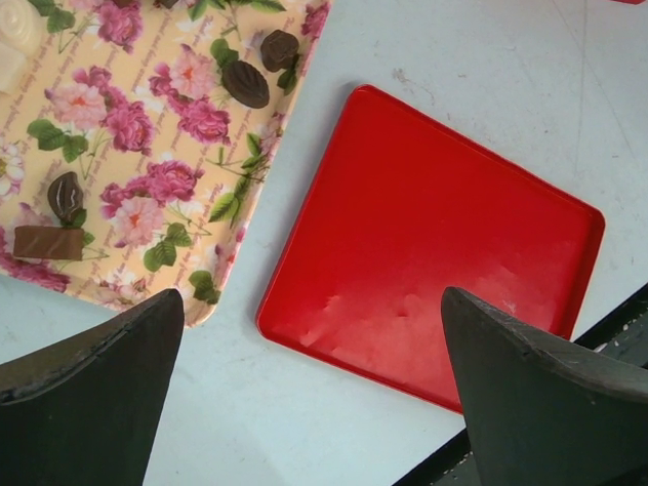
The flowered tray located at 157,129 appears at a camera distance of 30 cm.
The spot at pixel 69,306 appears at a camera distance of 28 cm.
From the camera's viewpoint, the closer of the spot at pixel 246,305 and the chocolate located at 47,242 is the chocolate located at 47,242.
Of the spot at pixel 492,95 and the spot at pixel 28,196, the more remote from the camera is the spot at pixel 492,95.
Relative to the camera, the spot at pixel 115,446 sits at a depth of 10 cm.
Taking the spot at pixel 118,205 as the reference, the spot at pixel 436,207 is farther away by 6 cm.
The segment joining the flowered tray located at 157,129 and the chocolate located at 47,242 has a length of 10 cm.
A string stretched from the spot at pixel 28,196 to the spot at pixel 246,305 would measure 16 cm.
